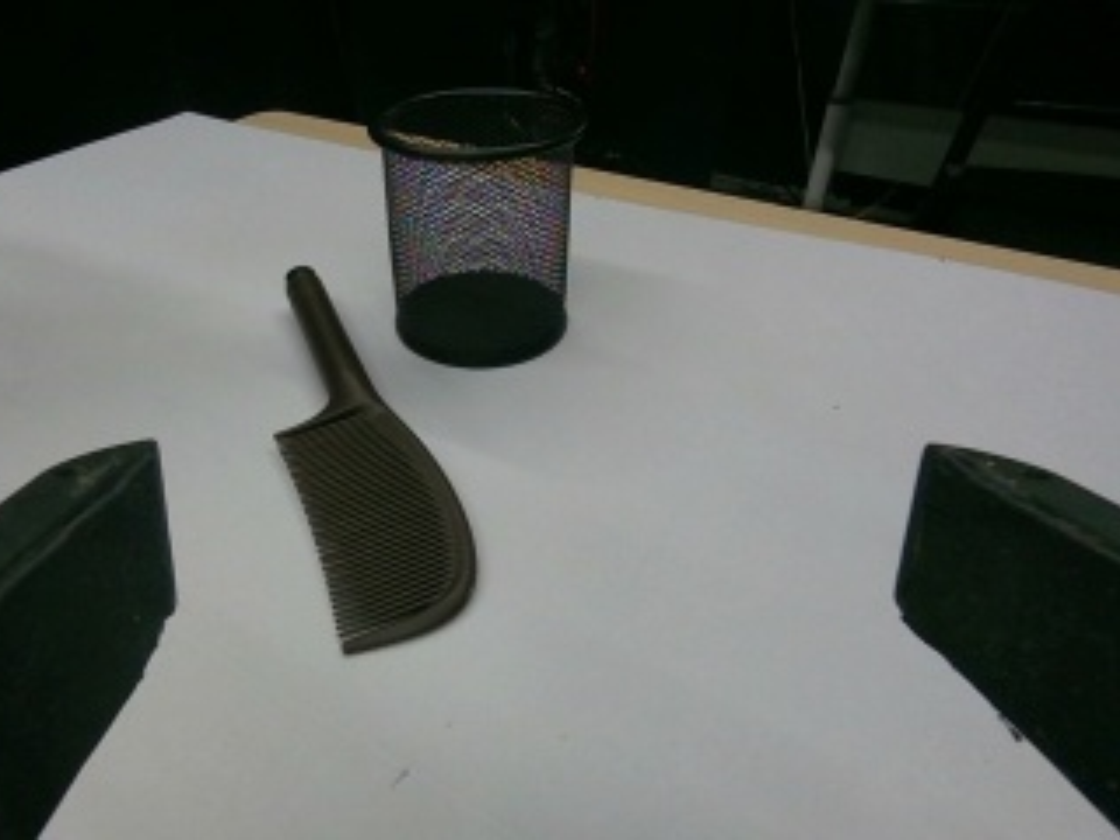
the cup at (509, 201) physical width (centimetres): 7.5
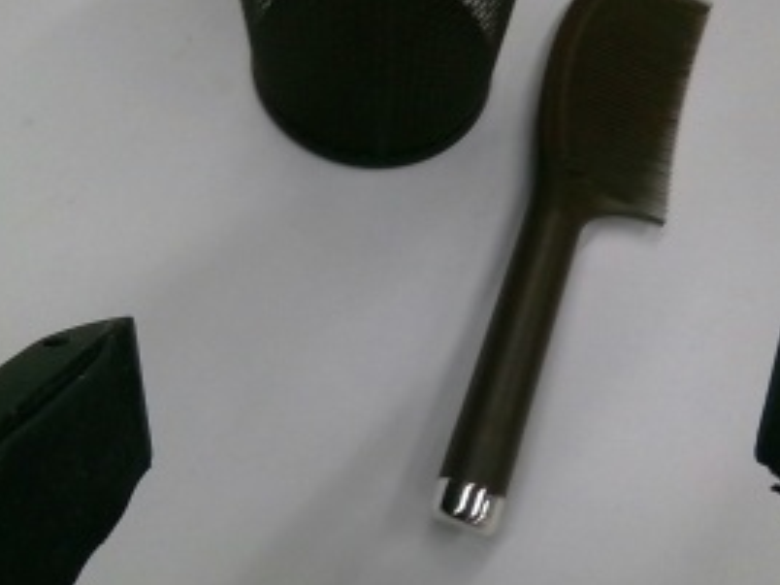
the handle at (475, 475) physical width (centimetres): 1.7
